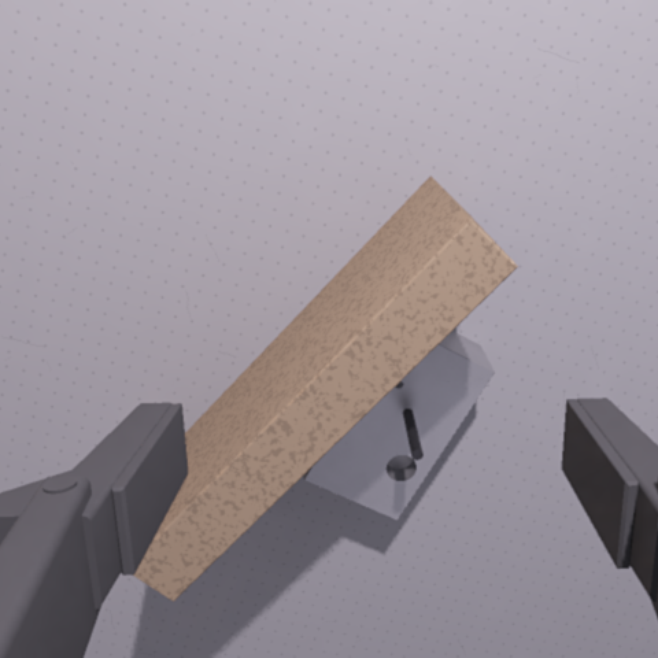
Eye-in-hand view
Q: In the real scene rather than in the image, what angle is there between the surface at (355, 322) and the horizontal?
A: 90 deg
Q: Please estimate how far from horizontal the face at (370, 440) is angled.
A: 0 deg
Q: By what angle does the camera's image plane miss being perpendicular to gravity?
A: 21 deg
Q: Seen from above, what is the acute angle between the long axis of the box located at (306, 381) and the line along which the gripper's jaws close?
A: 46 deg
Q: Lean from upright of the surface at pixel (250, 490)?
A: 90 deg
